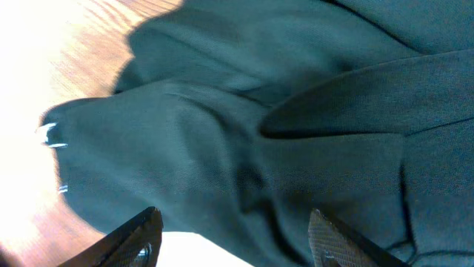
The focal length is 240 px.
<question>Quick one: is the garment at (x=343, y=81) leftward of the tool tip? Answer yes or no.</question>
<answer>no</answer>
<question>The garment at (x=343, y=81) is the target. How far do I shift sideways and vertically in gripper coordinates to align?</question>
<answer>5.8cm right; 4.3cm up</answer>
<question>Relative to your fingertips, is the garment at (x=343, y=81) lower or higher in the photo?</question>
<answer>higher</answer>
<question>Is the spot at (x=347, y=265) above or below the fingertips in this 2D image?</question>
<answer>below</answer>
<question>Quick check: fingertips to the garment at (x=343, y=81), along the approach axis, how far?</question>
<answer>5.8cm</answer>
